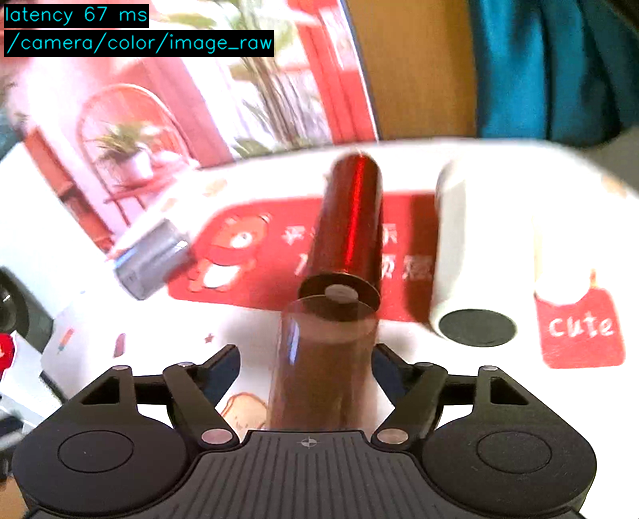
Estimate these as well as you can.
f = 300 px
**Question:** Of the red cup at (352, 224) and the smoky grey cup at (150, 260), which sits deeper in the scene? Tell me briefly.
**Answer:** The smoky grey cup, I'd say.

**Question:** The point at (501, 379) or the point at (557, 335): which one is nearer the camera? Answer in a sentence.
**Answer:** That would be the point at (501, 379).

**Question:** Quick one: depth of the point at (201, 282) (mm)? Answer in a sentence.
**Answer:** The depth is 337 mm.

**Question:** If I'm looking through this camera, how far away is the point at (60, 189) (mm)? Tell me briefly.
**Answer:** Estimated at 853 mm.

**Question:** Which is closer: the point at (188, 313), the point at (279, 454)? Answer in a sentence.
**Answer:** That's the point at (279, 454).

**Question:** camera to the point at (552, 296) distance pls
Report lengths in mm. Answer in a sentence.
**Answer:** It's roughly 179 mm from the lens.

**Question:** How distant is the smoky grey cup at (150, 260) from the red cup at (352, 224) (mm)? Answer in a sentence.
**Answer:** They're about 243 mm apart.

